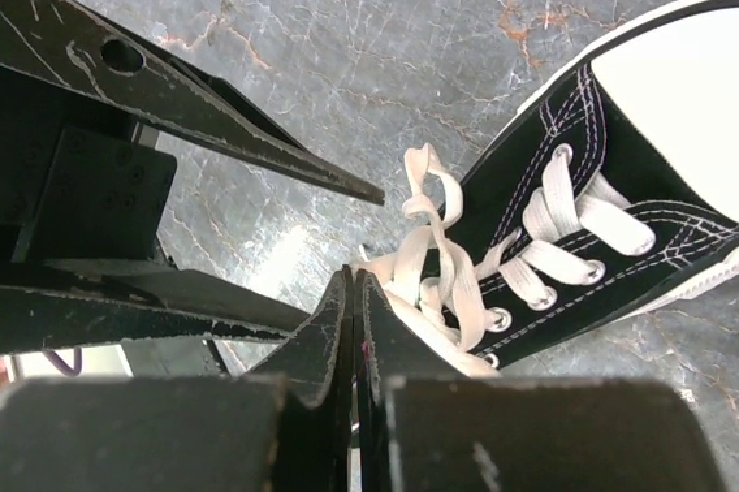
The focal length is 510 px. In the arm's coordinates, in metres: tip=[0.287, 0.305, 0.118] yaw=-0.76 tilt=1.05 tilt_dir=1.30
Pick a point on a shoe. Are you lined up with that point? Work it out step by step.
Shoe: at (623, 197)
Spot straight below the gripper: (429, 271)
Gap right in the picture ≈ 0.059 m
Gap up in the picture ≈ 0.025 m
Picture right, in the arm's axes = (cos(yaw), sin(yaw)) = (cos(-0.76), sin(-0.76)) = (0.725, -0.689)
Picture up, in the arm's axes = (-sin(yaw), cos(yaw)) = (0.689, 0.725)
Move = gap right * picture right + gap up * picture up = 0.059 * (0.725, -0.689) + 0.025 * (0.689, 0.725) = (0.060, -0.023) m
Goal = tip + move = (0.287, 0.305) + (0.060, -0.023) = (0.347, 0.282) m
Length of the move = sqrt(0.060^2 + (-0.023)^2) = 0.064 m
Lined up (within 0.02 m)? 0.064 >= 0.02, so no
